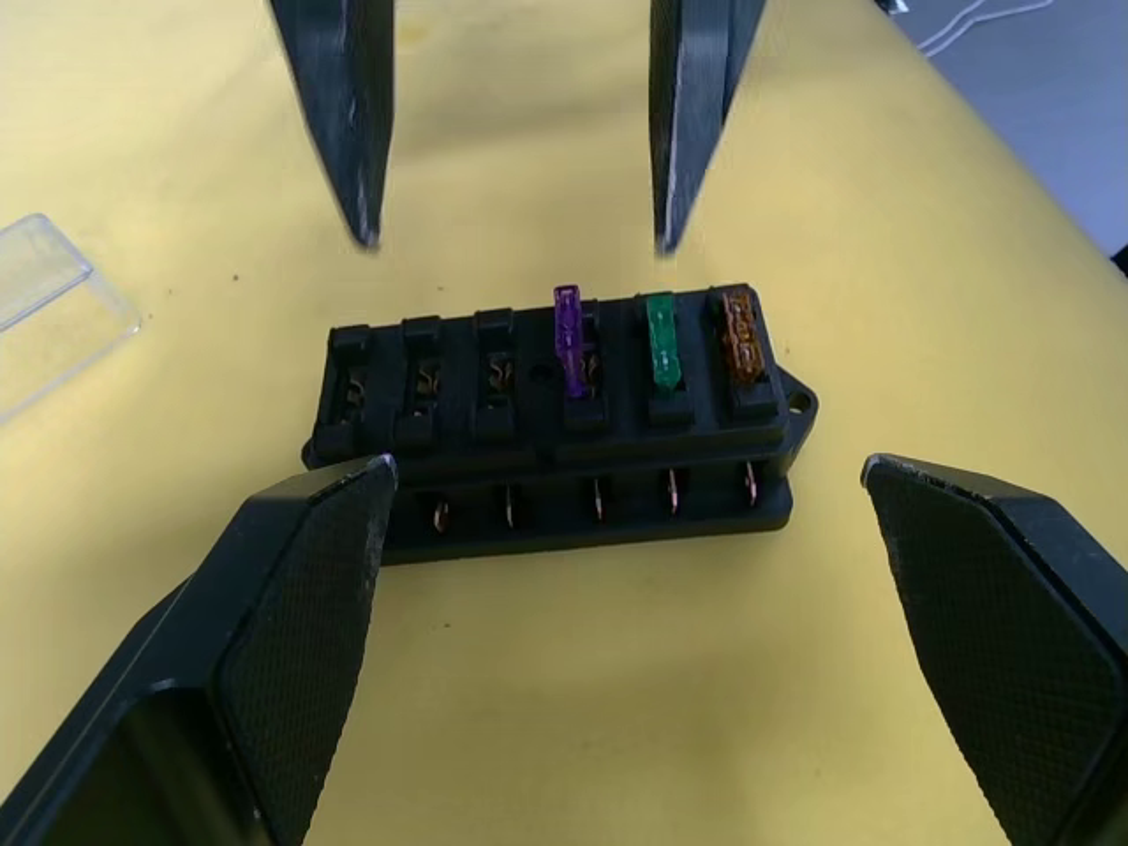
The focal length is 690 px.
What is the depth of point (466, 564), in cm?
15.1
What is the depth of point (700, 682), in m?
0.130
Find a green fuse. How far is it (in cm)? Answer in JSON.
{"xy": [660, 307], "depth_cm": 13.9}
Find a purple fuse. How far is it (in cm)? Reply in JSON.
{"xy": [570, 316], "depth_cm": 13.9}
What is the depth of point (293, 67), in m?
0.106
